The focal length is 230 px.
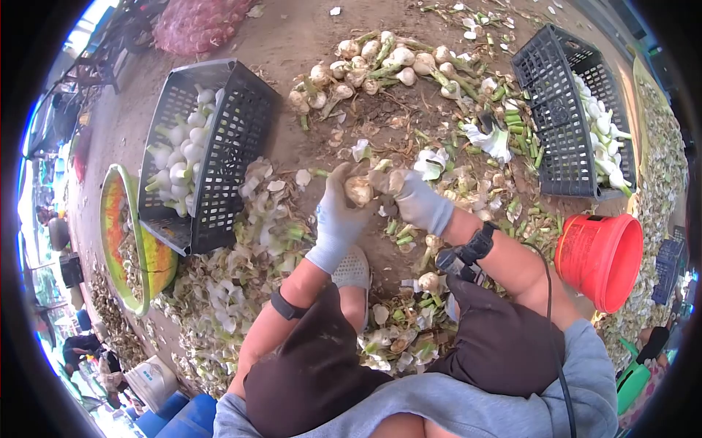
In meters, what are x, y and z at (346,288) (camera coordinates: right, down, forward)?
(-0.037, 0.177, 0.527)

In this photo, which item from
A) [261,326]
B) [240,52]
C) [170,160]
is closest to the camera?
[261,326]

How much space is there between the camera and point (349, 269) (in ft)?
1.725

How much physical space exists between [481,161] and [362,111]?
32.8 cm

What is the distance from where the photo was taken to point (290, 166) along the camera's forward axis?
56.5cm

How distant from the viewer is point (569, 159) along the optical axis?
1.196 ft

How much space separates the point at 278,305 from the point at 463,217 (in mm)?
304

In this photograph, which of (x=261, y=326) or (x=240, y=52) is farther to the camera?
(x=240, y=52)

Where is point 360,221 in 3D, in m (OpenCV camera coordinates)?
(-0.001, 0.009, 0.334)

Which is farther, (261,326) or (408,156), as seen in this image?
(408,156)

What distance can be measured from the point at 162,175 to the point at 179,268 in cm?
40.8

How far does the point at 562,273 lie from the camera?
0.471 metres

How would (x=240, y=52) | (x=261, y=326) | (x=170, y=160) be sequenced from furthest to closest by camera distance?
(x=240, y=52)
(x=170, y=160)
(x=261, y=326)

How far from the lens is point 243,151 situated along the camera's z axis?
0.534 metres

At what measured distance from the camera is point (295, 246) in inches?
22.27

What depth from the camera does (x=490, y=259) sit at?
0.980 ft

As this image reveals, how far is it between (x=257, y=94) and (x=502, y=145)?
626 millimetres

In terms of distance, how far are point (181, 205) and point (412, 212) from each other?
600 millimetres

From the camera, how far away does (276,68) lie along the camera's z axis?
547 mm

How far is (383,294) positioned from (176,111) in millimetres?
796

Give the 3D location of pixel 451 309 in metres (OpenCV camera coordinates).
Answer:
(0.243, 0.253, 0.538)

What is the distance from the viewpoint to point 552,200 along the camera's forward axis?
0.511 metres
